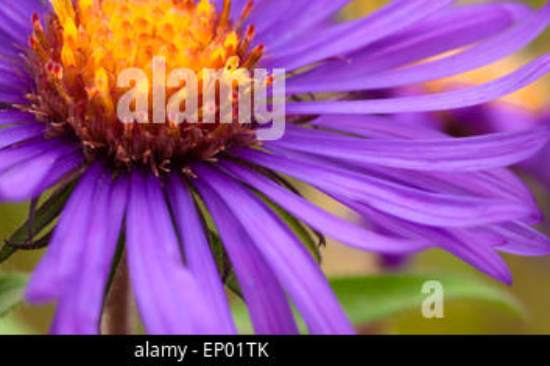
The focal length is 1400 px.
**Question:** Depth estimate for the green leaf @ [412, 295], please. Measure in cm.
**Answer:** 8.4 cm

**Question:** depth of the orange disc floret @ [141, 42]
Measure in cm.
**Answer:** 8.1 cm

**Question:** So is the purple petal @ [391, 193] further from the camera than 5.7 cm, would you say? Yes or no?
**Answer:** yes

**Question:** How far off is point [265, 237] from whoever took this picture in cm?
**Answer:** 7.0 cm

